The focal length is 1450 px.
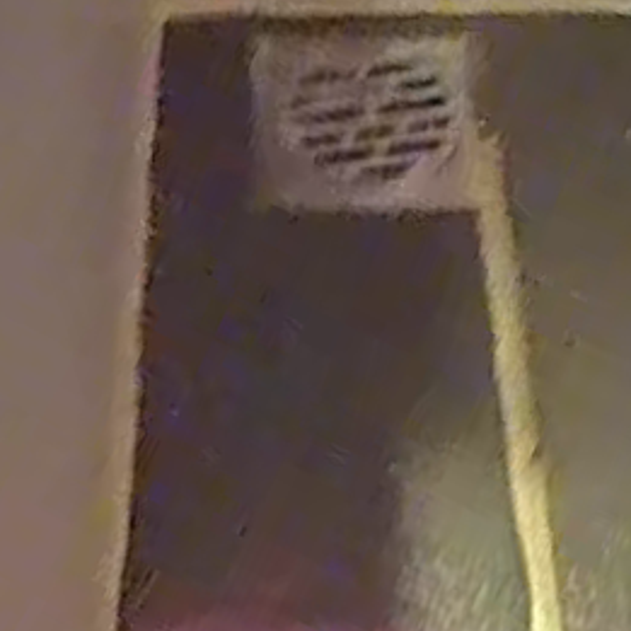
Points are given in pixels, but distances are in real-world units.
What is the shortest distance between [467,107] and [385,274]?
9.0 centimetres

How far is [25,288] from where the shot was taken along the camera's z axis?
24.63 inches

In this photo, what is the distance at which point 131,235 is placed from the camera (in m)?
0.643

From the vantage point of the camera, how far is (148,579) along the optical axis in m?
0.534

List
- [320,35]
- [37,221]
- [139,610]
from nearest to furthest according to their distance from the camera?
[139,610], [37,221], [320,35]

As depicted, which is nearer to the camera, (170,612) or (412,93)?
(170,612)

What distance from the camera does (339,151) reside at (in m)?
0.663

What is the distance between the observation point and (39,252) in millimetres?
630

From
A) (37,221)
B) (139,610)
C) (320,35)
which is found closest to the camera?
(139,610)

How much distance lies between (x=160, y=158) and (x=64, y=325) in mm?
86

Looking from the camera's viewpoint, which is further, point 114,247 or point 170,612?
point 114,247

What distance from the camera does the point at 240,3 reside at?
2.289 feet

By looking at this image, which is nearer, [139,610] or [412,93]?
[139,610]

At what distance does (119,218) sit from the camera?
2.110 feet

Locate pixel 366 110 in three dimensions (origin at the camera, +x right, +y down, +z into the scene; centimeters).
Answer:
(2.4, -9.6, 67.3)

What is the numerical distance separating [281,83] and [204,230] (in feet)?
0.293

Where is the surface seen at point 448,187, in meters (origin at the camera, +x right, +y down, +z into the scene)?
(0.060, -0.058, 0.649)

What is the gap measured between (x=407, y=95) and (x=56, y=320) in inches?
7.53

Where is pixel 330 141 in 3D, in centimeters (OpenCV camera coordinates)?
(0.7, -8.0, 66.6)

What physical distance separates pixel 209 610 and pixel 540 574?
12.1 cm

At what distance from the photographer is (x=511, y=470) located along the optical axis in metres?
0.564

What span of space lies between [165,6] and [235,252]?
0.443 feet

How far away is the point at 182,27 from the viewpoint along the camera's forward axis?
0.691 meters
